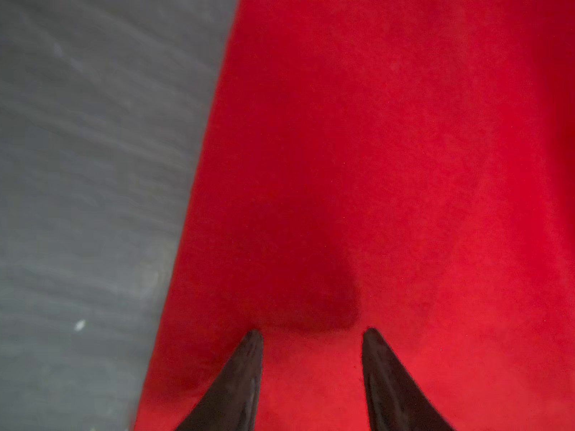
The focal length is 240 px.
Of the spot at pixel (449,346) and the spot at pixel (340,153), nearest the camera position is the spot at pixel (340,153).
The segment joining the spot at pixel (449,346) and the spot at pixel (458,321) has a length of 12 millimetres.
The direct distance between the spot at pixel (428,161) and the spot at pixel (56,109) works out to 124 millimetres.
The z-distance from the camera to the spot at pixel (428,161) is 89 millimetres.
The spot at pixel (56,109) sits 76 millimetres from the camera.
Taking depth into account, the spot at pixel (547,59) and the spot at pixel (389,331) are 118 millimetres apart.
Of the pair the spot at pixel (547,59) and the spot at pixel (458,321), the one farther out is the spot at pixel (458,321).
